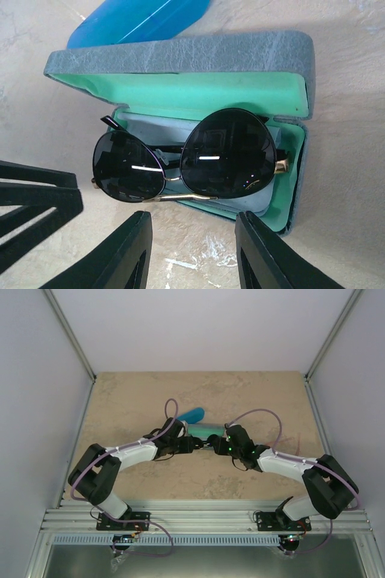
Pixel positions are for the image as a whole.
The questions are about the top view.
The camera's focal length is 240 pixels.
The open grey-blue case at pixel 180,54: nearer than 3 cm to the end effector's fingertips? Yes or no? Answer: No.
